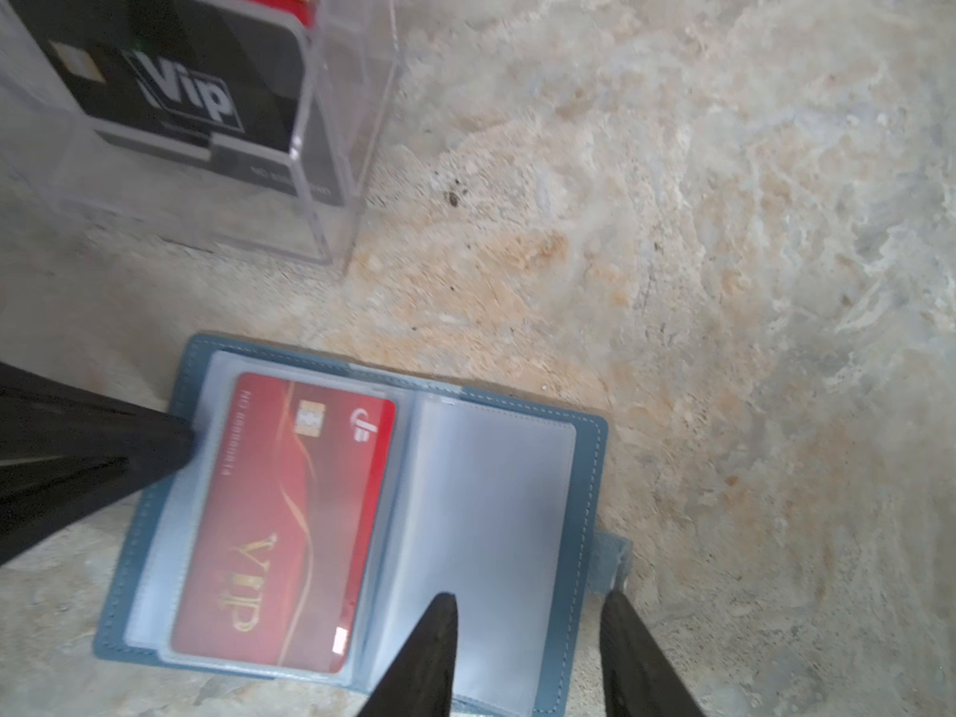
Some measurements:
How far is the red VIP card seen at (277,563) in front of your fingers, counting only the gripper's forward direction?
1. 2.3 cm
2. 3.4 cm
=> 2.
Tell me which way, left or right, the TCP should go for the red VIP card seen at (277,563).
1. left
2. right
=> 1.
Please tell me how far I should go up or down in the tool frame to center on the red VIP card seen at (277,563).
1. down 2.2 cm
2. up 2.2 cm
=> 1.
